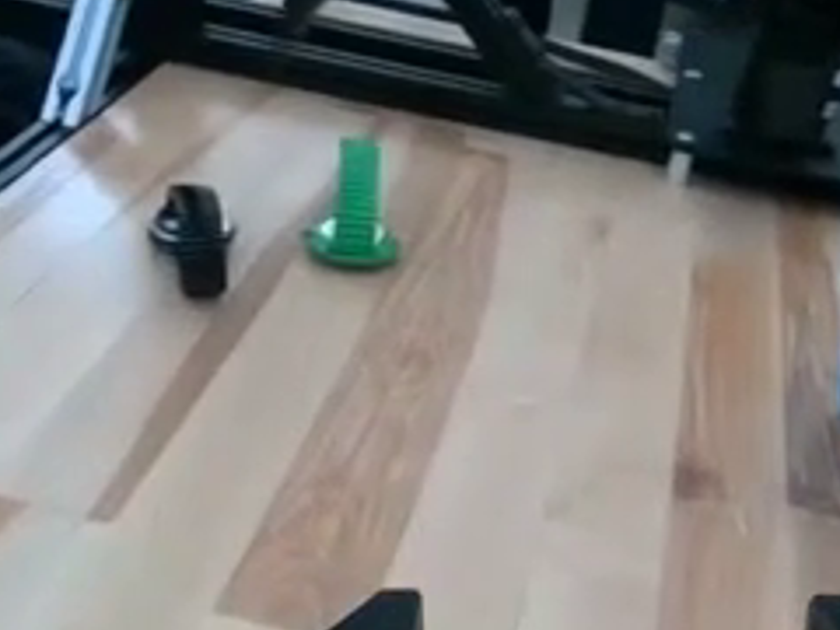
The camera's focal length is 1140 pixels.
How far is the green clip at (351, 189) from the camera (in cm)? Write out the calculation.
Physical size ~ 6.0 cm
Edges: (351, 138), (351, 267)
Size in the image = 267 - 138 = 129 px
Distance from the camera = focal length * physical size / size in the image = 1140 * 6.0 / 129 = 53.0 cm
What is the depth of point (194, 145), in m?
0.587
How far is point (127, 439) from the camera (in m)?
0.397
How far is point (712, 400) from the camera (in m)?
0.473
